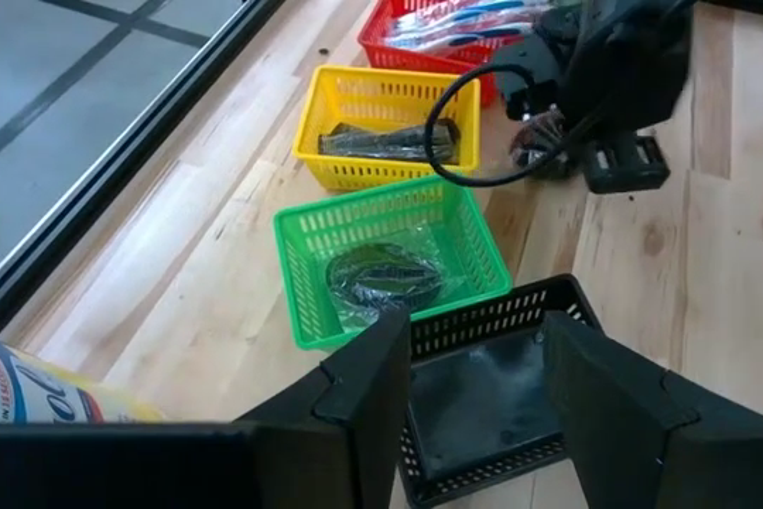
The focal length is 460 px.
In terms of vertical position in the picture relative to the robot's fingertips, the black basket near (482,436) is further down.
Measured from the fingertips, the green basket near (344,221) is 10.7 inches away.
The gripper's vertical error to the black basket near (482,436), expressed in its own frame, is 6.8 inches down.
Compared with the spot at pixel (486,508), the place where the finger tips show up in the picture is higher.
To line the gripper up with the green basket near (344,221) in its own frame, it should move 3.3 inches to the left and 1.6 inches down.
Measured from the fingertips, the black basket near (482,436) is 9.4 inches away.
